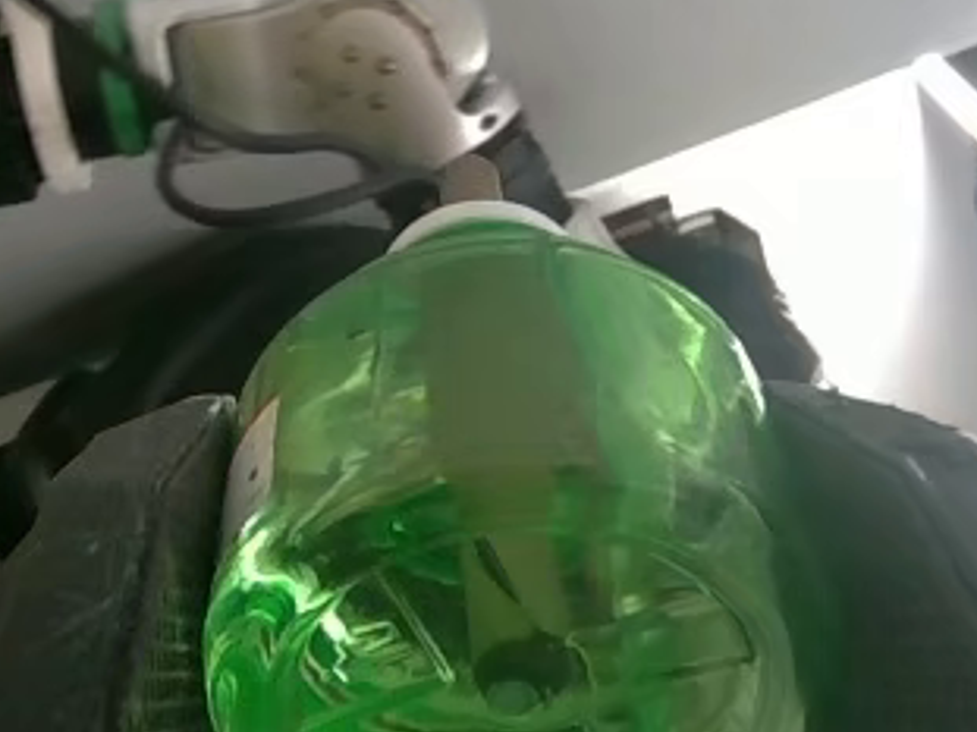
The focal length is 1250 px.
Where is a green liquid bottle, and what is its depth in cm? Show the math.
Position in the image: (491, 535)
Endpoints: (217, 574), (766, 505)
Size in pixels = sqrt((766 - 217)^2 + (574 - 505)^2) = 553 px
Physical size ≈ 3.5 cm
Distance = focal length * physical size / size in pixels = 1250 * 3.5 / 553 = 7.9 cm
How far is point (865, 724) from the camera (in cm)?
7.8
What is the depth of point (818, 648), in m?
0.082
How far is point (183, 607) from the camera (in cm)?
7.9
